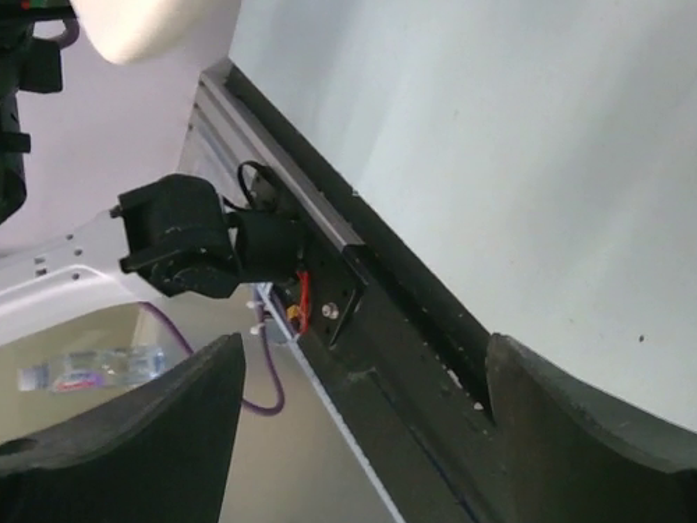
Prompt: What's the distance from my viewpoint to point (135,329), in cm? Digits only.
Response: 84.9

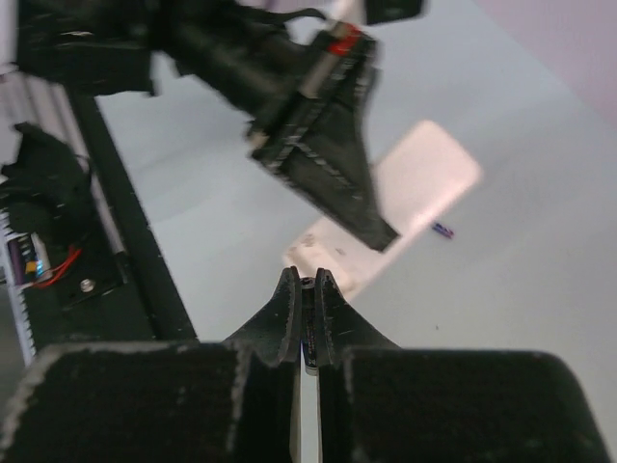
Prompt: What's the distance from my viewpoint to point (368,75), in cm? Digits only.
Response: 22.3

